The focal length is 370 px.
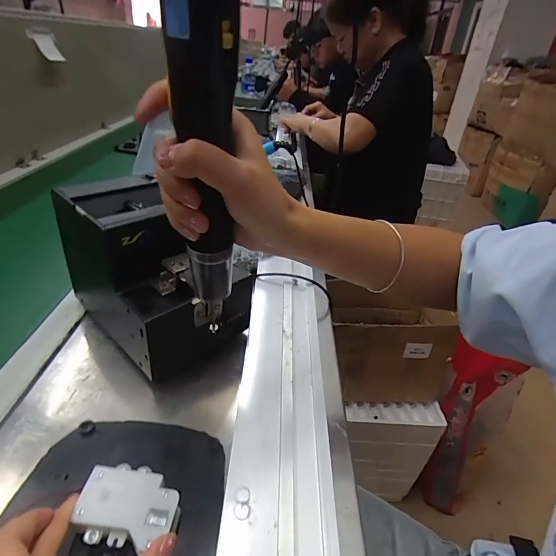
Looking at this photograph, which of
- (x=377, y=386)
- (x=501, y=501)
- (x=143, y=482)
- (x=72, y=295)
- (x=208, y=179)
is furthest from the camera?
(x=501, y=501)

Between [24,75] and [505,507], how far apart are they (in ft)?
5.368

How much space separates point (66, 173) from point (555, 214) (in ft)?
8.390

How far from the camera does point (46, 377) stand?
35.8cm

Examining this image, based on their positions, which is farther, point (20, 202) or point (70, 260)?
point (20, 202)

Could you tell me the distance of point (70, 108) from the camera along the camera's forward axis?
3.165 ft

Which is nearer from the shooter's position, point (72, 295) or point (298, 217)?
point (298, 217)

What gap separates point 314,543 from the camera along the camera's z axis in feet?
0.762

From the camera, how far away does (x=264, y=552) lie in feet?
0.745

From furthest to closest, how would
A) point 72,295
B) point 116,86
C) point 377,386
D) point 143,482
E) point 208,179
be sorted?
point 116,86 → point 377,386 → point 72,295 → point 143,482 → point 208,179

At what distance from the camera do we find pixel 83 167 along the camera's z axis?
0.768 m

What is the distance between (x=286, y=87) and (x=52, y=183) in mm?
1332

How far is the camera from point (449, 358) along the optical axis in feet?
2.755

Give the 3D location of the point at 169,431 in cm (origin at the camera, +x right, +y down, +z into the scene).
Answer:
(-9.1, 12.9, 31.2)

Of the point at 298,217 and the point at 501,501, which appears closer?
the point at 298,217

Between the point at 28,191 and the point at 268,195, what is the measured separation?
2.228 feet

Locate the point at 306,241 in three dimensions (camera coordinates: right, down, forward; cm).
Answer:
(2.2, -2.8, 28.4)

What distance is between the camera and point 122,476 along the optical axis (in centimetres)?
25.4

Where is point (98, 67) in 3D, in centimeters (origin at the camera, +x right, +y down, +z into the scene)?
(-53.5, -62.8, 110.3)

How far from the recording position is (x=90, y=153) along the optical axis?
29.70 inches

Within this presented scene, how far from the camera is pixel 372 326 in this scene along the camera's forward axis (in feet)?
2.528

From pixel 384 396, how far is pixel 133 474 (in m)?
0.751

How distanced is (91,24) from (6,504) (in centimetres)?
115.4
